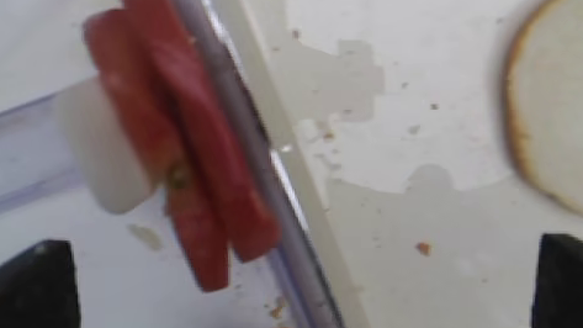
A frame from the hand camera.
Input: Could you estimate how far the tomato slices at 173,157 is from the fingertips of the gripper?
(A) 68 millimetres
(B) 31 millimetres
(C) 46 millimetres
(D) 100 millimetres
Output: A
